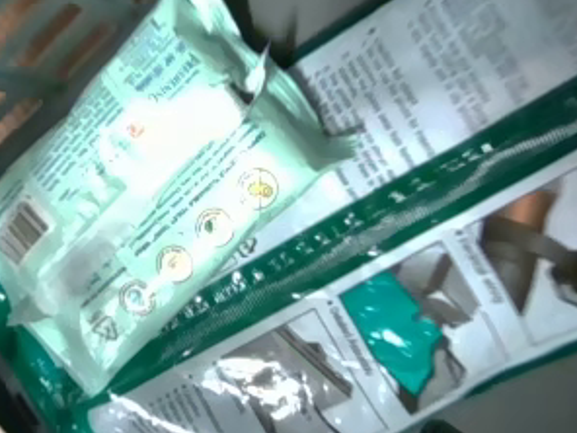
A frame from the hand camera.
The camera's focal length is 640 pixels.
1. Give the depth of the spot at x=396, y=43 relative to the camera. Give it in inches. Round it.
It's about 8 inches away.
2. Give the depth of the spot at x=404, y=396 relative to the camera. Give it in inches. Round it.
It's about 9 inches away.
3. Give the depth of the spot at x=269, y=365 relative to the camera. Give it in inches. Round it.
It's about 9 inches away.
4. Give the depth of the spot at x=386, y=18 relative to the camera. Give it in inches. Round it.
It's about 8 inches away.
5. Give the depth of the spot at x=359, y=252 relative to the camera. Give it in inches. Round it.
It's about 9 inches away.
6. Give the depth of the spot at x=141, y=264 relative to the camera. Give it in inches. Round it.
It's about 8 inches away.
